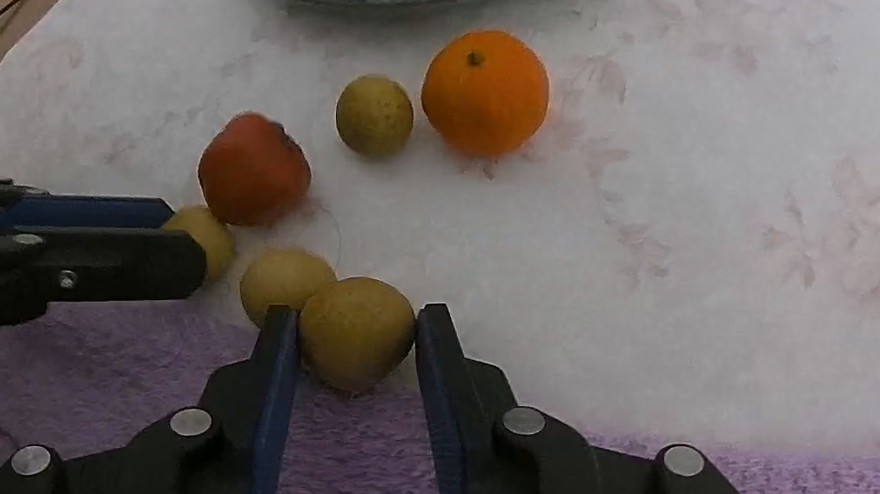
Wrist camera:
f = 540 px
Suppose the right side of the image were blacked out. Would the red fruit seen at [255, 174] be hidden? Return JSON.
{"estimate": "no"}
If you stood where the camera is, facing the same way, which way, left or right, would you turn your head to look straight at the red fruit seen at [255, 174]? Return JSON.
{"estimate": "left"}
